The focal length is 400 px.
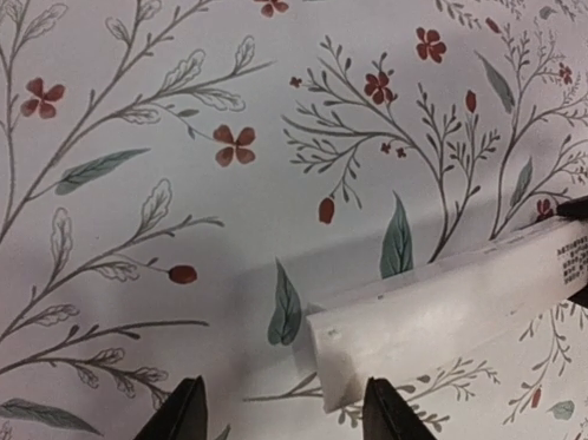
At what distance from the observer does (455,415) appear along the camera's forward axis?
0.479 ft

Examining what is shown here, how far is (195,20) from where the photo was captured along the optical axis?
118 mm

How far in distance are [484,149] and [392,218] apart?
0.057 m

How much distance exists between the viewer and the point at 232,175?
12.0 cm

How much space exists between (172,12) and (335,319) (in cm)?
10.6

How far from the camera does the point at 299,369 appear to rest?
0.410 feet

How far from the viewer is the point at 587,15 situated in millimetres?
201

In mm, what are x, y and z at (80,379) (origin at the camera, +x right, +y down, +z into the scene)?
(-63, 49, 103)

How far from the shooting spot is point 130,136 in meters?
0.110

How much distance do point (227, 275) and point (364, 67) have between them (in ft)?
0.284

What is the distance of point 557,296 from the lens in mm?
129

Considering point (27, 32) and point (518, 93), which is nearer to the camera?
point (27, 32)

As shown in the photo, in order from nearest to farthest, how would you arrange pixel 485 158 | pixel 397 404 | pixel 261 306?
pixel 397 404 < pixel 261 306 < pixel 485 158

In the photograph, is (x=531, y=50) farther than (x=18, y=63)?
Yes

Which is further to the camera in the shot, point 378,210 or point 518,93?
point 518,93

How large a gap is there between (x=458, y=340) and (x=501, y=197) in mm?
74

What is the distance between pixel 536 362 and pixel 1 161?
0.231 meters

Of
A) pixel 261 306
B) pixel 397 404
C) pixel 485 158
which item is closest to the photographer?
pixel 397 404

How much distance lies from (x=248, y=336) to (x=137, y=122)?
7.3 cm

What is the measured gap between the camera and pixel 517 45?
0.169 meters

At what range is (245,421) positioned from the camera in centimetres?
11.8

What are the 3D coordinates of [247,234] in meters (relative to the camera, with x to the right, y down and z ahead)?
(-0.014, 0.004, 0.121)

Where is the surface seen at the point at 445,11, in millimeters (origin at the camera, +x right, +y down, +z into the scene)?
(68, -91, 153)
